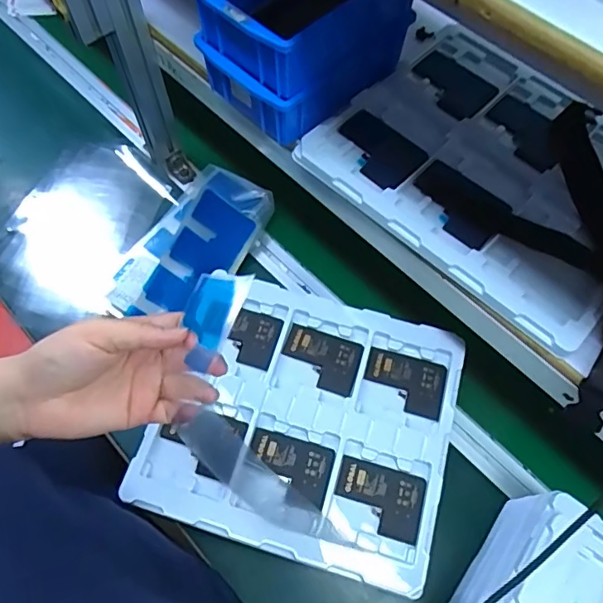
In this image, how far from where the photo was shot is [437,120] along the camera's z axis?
1.701ft

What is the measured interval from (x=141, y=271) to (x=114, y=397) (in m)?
0.358

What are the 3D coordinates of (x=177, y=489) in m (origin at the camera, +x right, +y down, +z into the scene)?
(-0.128, 0.195, 0.524)

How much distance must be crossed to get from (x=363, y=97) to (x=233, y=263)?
28.0 centimetres

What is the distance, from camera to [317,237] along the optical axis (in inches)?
36.63

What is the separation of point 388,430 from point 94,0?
739 mm

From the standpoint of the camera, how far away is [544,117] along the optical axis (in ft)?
1.755

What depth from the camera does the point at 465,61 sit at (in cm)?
57.3

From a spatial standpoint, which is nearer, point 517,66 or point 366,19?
point 366,19

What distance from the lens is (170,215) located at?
711mm

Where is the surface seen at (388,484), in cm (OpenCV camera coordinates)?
(9.2, 19.3, 53.0)

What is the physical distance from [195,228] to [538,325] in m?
0.439

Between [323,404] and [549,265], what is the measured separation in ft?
0.892

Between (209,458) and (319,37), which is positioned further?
(209,458)

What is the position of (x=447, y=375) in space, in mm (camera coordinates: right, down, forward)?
(168, 85, 575)

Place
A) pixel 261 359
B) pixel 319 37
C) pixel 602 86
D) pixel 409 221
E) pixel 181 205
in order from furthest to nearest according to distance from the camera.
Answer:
pixel 181 205, pixel 261 359, pixel 409 221, pixel 319 37, pixel 602 86

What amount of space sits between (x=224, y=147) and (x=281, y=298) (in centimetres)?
34.9

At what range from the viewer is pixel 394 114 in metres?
0.530

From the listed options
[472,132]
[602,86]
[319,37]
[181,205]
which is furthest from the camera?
[181,205]

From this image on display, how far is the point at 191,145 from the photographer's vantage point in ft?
2.691

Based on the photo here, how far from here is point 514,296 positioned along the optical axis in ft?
1.435

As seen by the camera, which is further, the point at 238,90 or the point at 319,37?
the point at 238,90

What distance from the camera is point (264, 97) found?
1.520ft
